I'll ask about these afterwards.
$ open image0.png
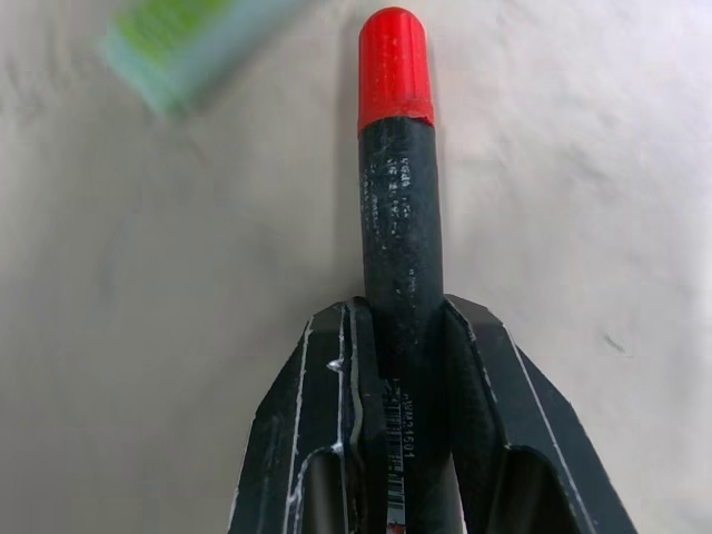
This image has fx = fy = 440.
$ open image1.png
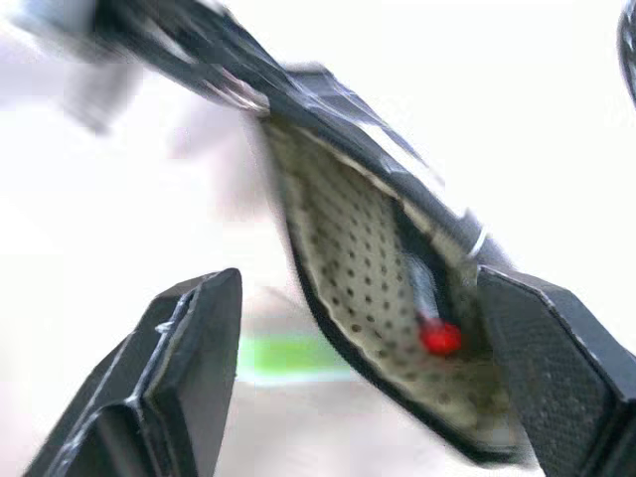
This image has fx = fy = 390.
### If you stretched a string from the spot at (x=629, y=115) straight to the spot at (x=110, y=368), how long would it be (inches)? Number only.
13.4

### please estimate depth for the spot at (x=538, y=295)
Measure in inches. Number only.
2.9

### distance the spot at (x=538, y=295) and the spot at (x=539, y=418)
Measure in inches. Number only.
0.9

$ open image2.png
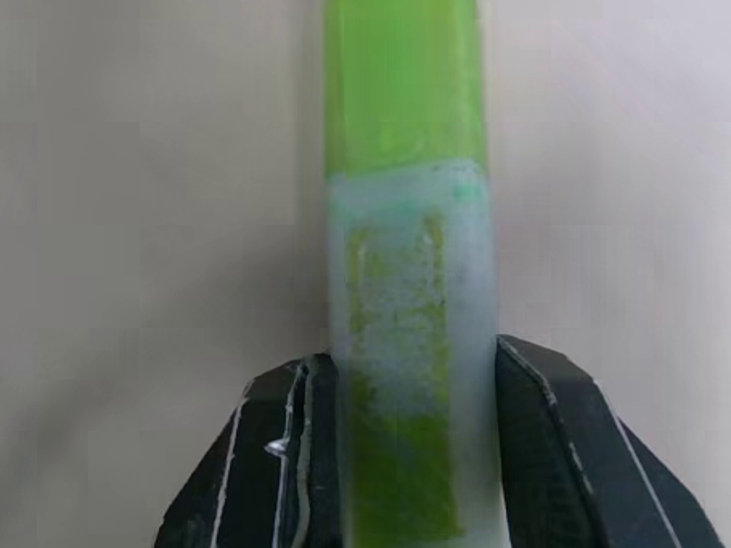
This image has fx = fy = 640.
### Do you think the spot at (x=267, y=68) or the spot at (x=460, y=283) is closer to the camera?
spot at (x=460, y=283)

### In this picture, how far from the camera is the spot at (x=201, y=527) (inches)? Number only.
2.4

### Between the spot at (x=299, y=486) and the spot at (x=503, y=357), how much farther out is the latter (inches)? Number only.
0.8

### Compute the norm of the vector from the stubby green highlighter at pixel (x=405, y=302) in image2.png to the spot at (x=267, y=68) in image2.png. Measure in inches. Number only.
2.0

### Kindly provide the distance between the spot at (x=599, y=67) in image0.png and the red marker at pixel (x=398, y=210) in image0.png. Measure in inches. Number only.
2.8

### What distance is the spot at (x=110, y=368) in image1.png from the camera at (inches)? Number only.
2.4

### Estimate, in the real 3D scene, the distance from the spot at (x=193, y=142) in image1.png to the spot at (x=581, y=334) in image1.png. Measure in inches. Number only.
8.4

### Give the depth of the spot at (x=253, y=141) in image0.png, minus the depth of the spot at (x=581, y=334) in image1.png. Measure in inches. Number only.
1.7

